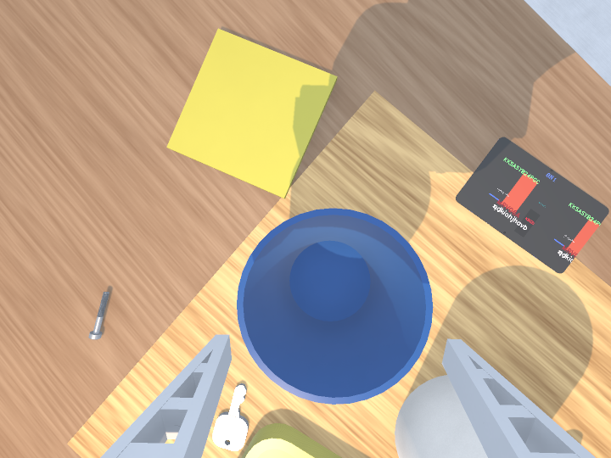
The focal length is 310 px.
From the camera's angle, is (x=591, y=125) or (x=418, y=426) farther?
(x=591, y=125)

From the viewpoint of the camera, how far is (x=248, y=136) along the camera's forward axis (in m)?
0.216

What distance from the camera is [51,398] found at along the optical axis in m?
0.227

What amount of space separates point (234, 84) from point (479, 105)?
0.555ft

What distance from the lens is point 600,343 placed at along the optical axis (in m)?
0.206

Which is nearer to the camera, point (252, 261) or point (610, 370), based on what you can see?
point (252, 261)

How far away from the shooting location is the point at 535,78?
0.211m

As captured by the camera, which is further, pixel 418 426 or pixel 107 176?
pixel 107 176

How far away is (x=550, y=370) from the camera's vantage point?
0.680ft

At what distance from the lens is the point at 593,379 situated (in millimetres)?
206

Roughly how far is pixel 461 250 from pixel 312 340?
4.61 inches

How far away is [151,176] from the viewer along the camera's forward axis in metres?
0.226

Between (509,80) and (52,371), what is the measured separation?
1.260ft

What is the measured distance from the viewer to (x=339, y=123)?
0.218 meters

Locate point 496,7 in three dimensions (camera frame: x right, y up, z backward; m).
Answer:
(0.131, 0.152, -0.214)

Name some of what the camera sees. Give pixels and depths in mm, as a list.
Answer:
- bolt (99, 318): 220 mm
- tile (252, 113): 217 mm
- cup (334, 306): 212 mm
- card (532, 204): 209 mm
- key (232, 423): 215 mm

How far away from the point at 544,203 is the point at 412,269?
0.441 feet

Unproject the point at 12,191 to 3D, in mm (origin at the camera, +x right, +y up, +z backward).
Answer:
(-218, 28, -232)
